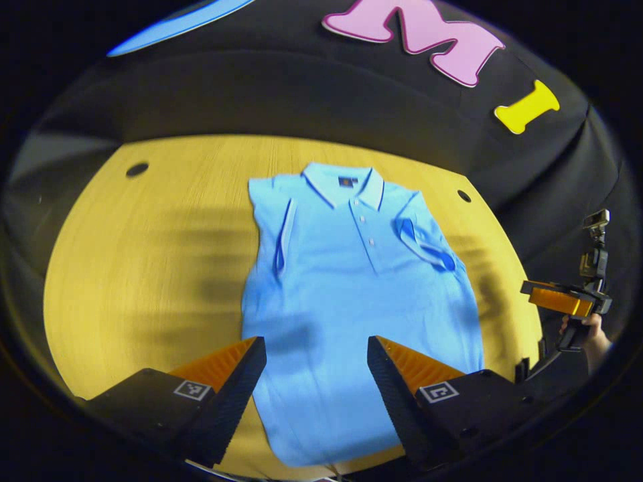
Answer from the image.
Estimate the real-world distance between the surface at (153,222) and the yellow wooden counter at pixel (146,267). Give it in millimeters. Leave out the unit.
89

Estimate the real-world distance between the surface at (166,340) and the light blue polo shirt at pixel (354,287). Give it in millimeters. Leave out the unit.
254

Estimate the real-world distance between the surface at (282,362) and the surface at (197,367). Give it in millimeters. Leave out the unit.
139

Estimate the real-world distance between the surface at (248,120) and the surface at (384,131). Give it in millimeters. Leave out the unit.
312

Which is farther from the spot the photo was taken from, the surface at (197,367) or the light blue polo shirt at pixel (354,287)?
light blue polo shirt at pixel (354,287)

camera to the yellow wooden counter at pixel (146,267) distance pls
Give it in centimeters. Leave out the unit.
21.9

